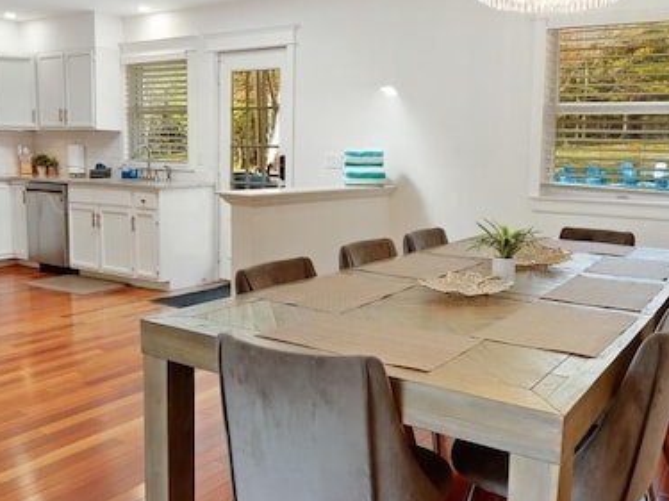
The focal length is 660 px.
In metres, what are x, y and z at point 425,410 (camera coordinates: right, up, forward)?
(0.19, -0.34, 1.39)

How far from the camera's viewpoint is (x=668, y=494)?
93.7 inches

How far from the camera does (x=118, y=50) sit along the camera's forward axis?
21.6 feet

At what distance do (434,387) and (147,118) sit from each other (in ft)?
19.3

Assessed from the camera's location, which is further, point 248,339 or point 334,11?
point 334,11

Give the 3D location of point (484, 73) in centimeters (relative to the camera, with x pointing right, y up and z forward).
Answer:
(105, 124, 451)

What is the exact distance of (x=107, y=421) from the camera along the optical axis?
3093 mm

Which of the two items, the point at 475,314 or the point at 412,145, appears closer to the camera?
the point at 475,314

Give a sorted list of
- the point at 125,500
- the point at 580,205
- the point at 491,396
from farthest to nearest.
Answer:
the point at 580,205
the point at 125,500
the point at 491,396

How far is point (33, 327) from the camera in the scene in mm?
4672

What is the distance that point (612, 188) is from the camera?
13.7ft

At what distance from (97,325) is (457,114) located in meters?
2.92

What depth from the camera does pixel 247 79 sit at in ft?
19.2

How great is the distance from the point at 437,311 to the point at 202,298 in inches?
155

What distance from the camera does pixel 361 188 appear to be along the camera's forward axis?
481 cm

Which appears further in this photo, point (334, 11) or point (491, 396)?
point (334, 11)

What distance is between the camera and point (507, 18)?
436cm

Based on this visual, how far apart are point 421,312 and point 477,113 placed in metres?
2.96

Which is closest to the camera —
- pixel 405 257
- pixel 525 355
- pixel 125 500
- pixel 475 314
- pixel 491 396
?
pixel 491 396

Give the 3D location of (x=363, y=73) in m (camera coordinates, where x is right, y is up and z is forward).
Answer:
(0.23, 1.38, 5.10)

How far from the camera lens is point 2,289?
5905 millimetres

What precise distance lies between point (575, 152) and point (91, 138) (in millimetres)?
4886

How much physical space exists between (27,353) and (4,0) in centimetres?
367
